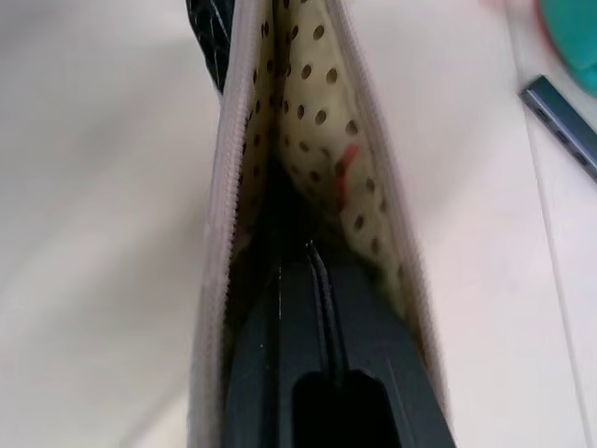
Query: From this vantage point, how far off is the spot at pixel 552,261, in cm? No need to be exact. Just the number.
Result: 26
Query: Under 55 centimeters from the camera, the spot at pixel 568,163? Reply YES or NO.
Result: YES
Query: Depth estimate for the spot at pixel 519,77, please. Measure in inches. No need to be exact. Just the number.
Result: 12
